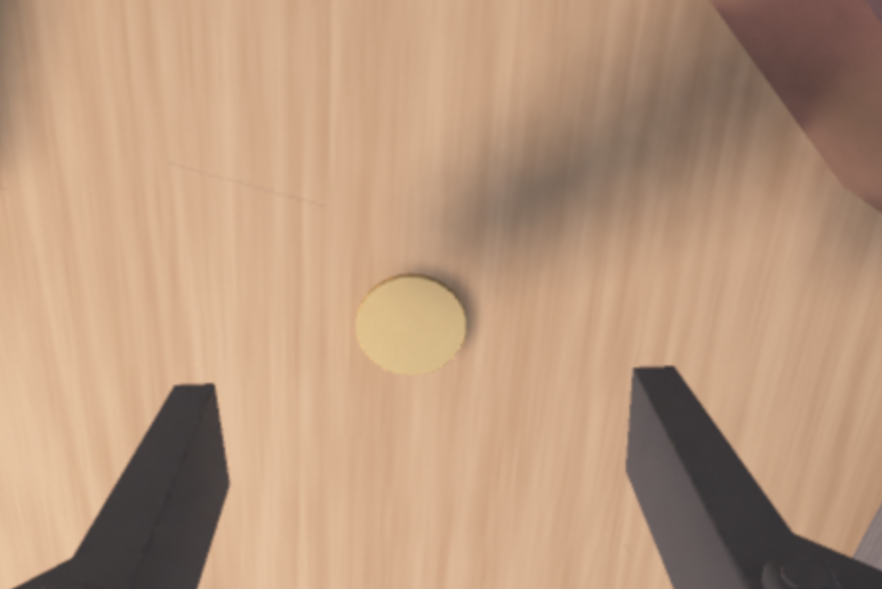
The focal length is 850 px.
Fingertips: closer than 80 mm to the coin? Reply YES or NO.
YES
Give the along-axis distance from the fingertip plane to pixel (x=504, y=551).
about 40 mm
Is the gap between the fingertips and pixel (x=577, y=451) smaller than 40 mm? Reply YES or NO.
NO
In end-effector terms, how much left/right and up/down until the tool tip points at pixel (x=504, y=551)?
right 20 mm, then down 59 mm
